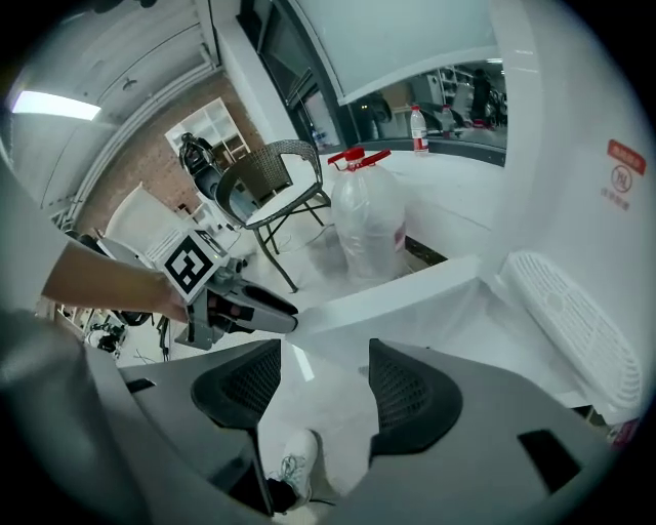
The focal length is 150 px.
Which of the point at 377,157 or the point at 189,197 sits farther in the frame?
the point at 189,197

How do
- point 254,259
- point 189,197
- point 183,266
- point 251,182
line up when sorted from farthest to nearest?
point 189,197
point 254,259
point 251,182
point 183,266

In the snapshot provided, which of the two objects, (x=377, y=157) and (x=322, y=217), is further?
(x=322, y=217)

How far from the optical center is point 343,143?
1.00 meters

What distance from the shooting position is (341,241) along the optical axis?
2.011ft

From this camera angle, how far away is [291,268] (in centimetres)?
96.5

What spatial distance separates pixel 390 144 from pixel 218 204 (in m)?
0.99

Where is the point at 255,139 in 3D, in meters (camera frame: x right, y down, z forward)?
(-1.175, -2.042, 2.043)

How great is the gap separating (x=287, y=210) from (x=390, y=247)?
403mm

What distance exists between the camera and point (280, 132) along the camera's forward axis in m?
1.44

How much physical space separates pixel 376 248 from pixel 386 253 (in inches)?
2.00

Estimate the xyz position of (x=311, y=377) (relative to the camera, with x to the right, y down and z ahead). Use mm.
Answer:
(-56, 412, 484)

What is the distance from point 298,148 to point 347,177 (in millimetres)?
489

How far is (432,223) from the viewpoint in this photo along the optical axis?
50.1 centimetres

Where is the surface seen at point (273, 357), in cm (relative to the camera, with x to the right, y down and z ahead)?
(-3.6, 6.2, 9.1)

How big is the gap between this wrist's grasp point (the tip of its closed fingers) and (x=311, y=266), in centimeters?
81.1

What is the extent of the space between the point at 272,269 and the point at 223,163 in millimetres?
2212

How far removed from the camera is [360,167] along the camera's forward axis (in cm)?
40.9

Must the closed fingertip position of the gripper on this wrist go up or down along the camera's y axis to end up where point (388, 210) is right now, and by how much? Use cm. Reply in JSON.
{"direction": "up", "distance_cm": 21.6}

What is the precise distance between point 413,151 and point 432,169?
256mm

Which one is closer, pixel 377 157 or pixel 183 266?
pixel 183 266

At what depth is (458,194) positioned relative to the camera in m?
0.38

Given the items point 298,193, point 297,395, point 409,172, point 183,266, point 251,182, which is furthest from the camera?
point 251,182

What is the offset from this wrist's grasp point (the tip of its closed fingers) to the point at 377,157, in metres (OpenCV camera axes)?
(0.141, -0.331, 0.246)

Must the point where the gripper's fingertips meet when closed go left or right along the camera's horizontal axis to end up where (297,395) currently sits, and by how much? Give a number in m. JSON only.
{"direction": "left", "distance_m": 0.096}

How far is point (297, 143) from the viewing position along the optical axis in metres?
0.70

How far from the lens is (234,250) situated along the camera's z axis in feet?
5.02
